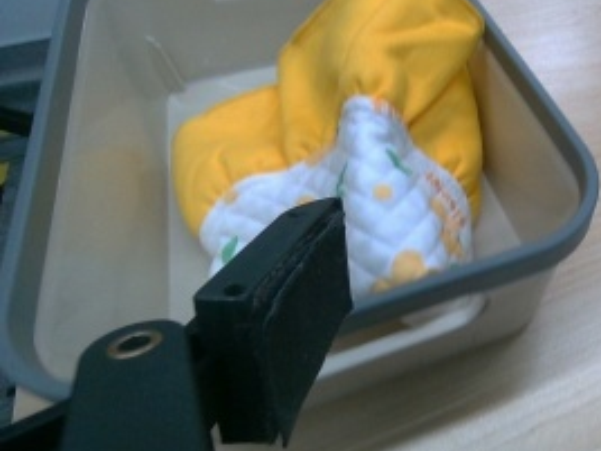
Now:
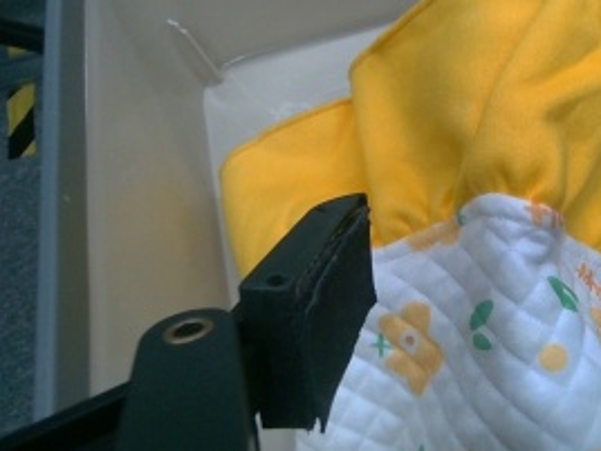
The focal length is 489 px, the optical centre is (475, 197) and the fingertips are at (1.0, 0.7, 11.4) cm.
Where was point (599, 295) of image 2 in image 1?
[445, 199]
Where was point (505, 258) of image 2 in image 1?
[357, 136]
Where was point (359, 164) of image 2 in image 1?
[279, 121]
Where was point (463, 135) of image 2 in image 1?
[338, 71]
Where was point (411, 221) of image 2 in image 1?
[309, 147]
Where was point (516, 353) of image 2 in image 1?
[358, 190]
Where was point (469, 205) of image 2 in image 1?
[341, 114]
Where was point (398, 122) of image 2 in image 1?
[306, 87]
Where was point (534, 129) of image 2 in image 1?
[378, 55]
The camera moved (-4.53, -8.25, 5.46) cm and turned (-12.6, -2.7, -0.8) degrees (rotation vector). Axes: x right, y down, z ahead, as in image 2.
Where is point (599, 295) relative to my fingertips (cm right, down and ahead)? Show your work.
In image 1: (445, 199)
Lens distortion: small
Without the rotation = (445, 199) rotated by (12.6, 2.7, 0.8) degrees = (468, 90)
Parallax in y = 90 - 295 = -205 px
Pixels from centre = 90 - 197 = -107 px
Depth = (focal length × move down - pixels from centre × move ahead) / parallax = (489 × (-8.25) - (-107) × 5.46) / (-205) = (-4034.25 - (-584.22)) / (-205) = -3450.03 / (-205) = 16.8 cm
Right of the camera = (x - centre x) × depth / focal length = (599 - 475) × 16.8 / 489 = 4.3 cm
Down from the camera = (y - centre y) × depth / focal length = (295 - 197) × 16.8 / 489 = 3.4 cm
From the fingertips = (right, down, depth) - fingertips = (4.3, 3.4, 16.8) - (1.0, 0.7, 11.4) = (3.3, 2.7, 5.4) cm
Between the fingers? no
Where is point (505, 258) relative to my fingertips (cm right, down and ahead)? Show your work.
In image 1: (357, 136)
Lens distortion: small
Without the rotation = (357, 136) rotated by (12.6, 2.7, 0.8) degrees = (377, 21)
Parallax in y = 21 - 258 = -237 px
Pixels from centre = 21 - 197 = -176 px
Depth = (focal length × move down - pixels from centre × move ahead) / parallax = (489 × (-8.25) - (-176) × 5.46) / (-237) = (-4034.25 - (-960.96)) / (-237) = -3073.29 / (-237) = 13.0 cm
Right of the camera = (x - centre x) × depth / focal length = (505 - 475) × 13.0 / 489 = 0.8 cm
Down from the camera = (y - centre y) × depth / focal length = (258 - 197) × 13.0 / 489 = 1.6 cm
From the fingertips = (right, down, depth) - fingertips = (0.8, 1.6, 13.0) - (1.0, 0.7, 11.4) = (-0.2, 0.9, 1.6) cm
Between the fingers? maybe
